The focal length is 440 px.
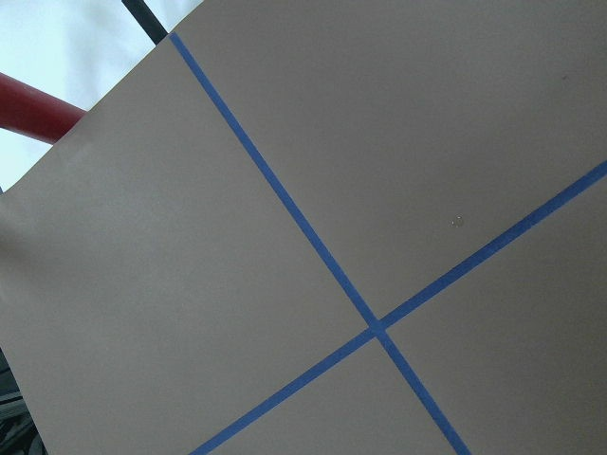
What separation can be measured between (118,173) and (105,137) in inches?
1.93

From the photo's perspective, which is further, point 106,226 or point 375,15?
point 106,226

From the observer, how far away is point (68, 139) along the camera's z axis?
1.768ft

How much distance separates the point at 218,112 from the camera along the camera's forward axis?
0.478m

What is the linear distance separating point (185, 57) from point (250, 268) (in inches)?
9.90

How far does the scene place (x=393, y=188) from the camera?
1.356 ft

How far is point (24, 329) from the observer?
0.534 m

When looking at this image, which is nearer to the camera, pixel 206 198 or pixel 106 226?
pixel 206 198

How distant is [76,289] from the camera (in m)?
0.516

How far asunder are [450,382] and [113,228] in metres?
0.392

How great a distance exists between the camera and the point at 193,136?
485 millimetres

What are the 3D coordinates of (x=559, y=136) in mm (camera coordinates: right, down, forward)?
(217, -79, 374)

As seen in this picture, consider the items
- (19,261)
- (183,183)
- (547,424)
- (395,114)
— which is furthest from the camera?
(19,261)

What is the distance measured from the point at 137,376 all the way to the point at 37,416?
15.1 cm

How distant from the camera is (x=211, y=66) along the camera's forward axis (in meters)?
0.486

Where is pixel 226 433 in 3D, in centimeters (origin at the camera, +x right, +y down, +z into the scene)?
(-7.8, 20.4, 44.2)

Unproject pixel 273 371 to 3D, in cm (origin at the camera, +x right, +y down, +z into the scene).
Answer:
(-3.0, 13.8, 43.3)

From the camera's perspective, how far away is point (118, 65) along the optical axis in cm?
64.8

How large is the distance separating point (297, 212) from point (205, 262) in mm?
114

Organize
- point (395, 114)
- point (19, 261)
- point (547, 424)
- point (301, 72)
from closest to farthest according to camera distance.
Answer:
point (547, 424), point (395, 114), point (301, 72), point (19, 261)

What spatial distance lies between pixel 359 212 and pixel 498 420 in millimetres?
214

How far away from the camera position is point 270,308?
1.443ft

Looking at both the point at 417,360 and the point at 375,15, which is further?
the point at 375,15
